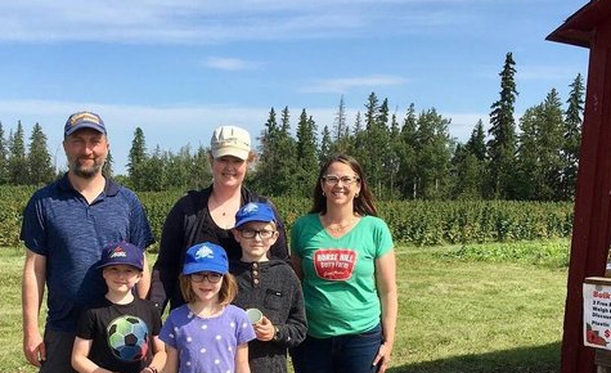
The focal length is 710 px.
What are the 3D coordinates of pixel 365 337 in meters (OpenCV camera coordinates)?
(0.31, 0.77, 3.61)

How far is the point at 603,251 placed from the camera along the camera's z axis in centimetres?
518

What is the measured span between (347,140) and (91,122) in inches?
2808

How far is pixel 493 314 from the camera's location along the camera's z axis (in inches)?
428

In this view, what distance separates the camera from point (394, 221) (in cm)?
2438

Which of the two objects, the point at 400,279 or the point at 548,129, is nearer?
the point at 400,279

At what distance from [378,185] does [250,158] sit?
2462 inches

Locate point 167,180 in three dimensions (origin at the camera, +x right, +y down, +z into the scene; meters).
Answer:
(-13.35, -0.55, 70.17)

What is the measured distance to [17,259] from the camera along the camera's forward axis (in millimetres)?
16375

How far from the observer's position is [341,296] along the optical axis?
3.57 m

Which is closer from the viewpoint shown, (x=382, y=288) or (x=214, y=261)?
(x=214, y=261)

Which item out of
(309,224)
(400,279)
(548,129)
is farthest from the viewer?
(548,129)

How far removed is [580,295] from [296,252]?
8.92ft

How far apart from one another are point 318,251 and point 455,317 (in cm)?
743

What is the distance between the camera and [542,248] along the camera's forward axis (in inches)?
896

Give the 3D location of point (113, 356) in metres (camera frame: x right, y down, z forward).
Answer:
(-0.88, 0.78, 3.31)

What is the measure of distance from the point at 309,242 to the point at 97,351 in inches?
44.3

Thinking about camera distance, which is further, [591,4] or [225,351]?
[591,4]

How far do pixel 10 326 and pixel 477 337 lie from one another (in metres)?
5.89

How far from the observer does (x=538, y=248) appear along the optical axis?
75.0ft

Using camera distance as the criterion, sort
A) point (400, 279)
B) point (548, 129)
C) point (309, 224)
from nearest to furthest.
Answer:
point (309, 224) < point (400, 279) < point (548, 129)

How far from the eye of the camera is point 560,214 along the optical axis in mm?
31495

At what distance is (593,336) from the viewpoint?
449 centimetres
